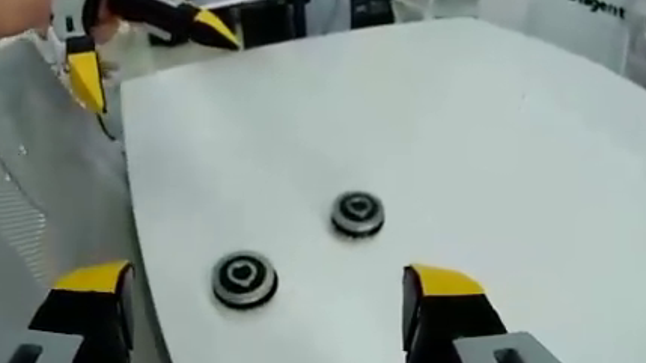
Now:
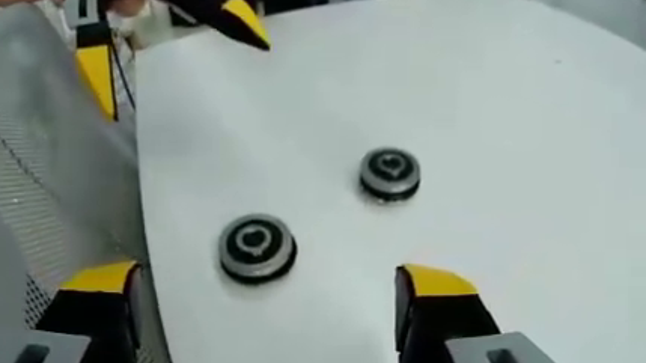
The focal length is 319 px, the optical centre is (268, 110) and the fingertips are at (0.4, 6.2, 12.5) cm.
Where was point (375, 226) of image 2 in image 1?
[346, 260]
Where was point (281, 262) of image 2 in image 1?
[266, 291]
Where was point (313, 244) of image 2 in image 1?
[292, 275]
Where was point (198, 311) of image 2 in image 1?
[196, 332]
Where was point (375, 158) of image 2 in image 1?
[345, 201]
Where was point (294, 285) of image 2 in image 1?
[278, 310]
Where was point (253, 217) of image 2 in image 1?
[240, 254]
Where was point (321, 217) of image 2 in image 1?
[298, 250]
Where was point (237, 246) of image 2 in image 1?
[228, 278]
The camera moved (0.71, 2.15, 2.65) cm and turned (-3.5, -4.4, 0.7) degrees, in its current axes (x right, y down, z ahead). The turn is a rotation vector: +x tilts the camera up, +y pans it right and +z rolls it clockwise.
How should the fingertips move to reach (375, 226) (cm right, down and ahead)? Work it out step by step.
Match in image 1: (346, 260)
Lens distortion: too large to triangulate
Depth ≈ 18.3 cm
Right of the camera ≈ 6.7 cm
Down from the camera ≈ 7.3 cm
Offset = (right, down, depth) − fingertips = (6.7, 7.3, 18.3) − (0.4, 6.2, 12.5) = (6.3, 1.1, 5.8) cm
Would closing now pinch that exact spot? no
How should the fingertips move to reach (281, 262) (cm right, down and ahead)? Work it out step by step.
Match in image 1: (266, 291)
Lens distortion: too large to triangulate
Depth ≈ 15.4 cm
Right of the camera ≈ 0.7 cm
Down from the camera ≈ 8.0 cm
Offset = (right, down, depth) − fingertips = (0.7, 8.0, 15.4) − (0.4, 6.2, 12.5) = (0.3, 1.8, 2.9) cm
Would closing now pinch that exact spot? no
